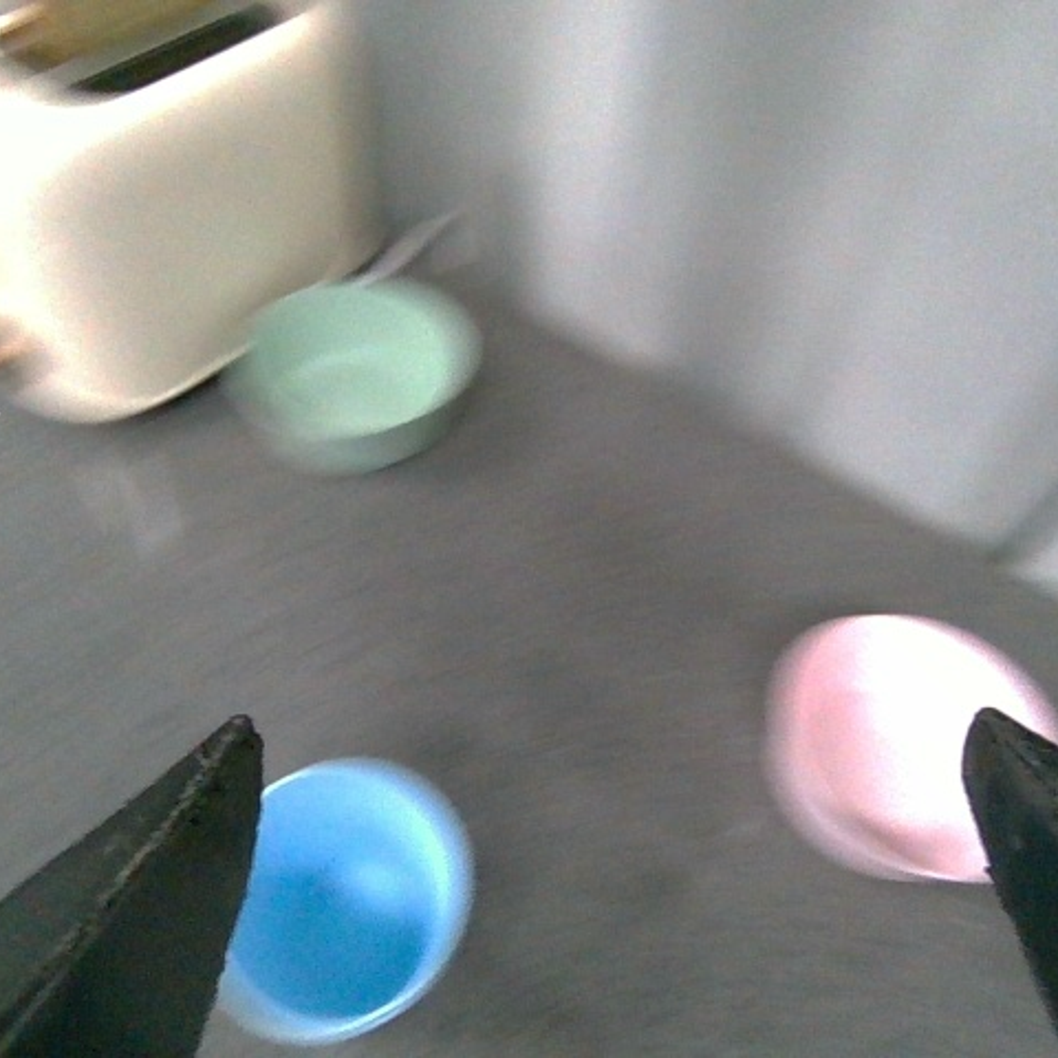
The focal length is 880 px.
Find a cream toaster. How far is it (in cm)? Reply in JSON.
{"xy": [69, 281], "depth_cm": 43.1}
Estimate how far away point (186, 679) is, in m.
0.409
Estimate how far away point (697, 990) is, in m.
0.351
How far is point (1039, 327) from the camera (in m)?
0.405
